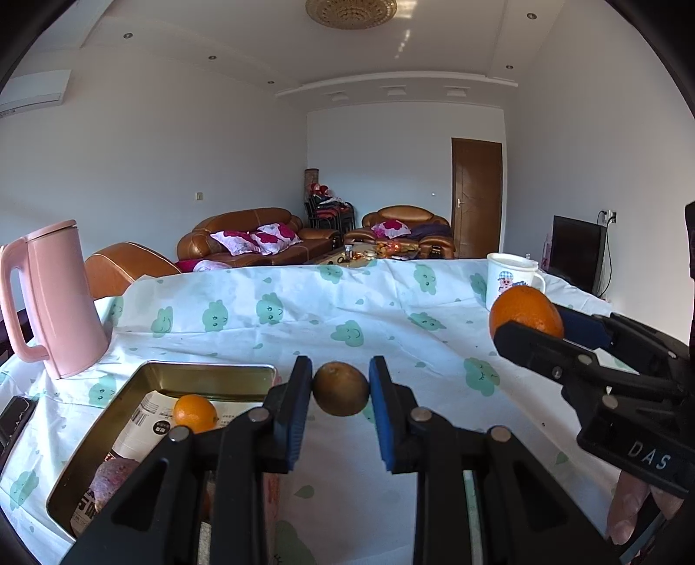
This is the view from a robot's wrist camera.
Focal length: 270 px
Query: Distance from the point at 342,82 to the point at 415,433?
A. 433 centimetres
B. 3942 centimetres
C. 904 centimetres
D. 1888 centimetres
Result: A.
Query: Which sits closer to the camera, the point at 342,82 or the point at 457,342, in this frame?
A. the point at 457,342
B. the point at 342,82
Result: A.
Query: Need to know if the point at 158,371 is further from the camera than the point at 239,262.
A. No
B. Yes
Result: A.
